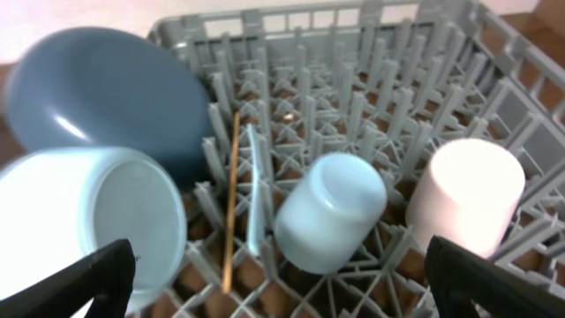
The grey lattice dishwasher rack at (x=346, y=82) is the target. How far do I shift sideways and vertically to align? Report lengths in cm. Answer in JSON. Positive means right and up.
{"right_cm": 8.4, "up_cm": 0.5}
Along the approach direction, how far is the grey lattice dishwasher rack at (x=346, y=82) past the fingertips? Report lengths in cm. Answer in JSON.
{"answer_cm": 30.8}
